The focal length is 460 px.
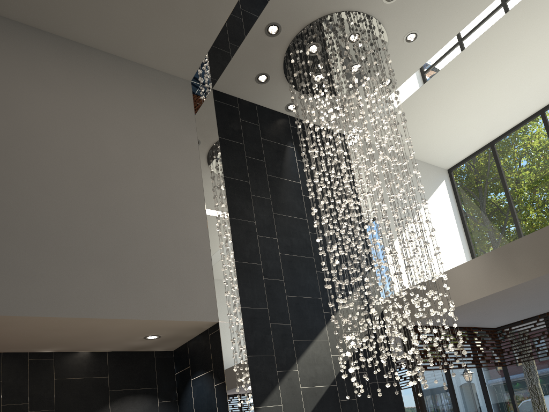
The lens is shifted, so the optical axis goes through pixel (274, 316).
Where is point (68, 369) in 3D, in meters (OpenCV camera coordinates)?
(-2.32, 0.59, 5.20)

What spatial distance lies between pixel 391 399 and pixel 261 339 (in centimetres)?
205

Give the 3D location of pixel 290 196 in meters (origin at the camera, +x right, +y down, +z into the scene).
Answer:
(0.21, -1.60, 6.15)

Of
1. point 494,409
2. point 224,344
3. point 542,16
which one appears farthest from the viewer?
point 494,409

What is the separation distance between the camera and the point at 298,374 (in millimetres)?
5343

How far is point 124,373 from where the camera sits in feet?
18.1

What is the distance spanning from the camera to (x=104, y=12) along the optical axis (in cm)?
474

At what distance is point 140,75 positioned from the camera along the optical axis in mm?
5364

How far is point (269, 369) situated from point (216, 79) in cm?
369

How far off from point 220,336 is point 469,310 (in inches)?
136

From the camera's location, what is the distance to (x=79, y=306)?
13.7ft

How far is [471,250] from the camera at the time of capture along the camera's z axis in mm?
8271

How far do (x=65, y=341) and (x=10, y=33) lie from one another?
313 centimetres

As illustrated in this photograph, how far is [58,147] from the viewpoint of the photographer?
4.54 metres

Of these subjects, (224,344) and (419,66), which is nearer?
(224,344)

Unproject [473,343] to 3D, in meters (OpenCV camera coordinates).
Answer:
(3.14, 0.42, 7.29)

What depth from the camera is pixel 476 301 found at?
575cm

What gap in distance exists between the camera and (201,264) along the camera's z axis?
506 centimetres

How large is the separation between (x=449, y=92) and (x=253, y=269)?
159 inches

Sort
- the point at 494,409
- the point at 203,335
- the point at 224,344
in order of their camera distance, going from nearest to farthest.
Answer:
the point at 224,344, the point at 203,335, the point at 494,409

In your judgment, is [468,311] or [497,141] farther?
[497,141]

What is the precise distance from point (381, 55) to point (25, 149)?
14.2 ft
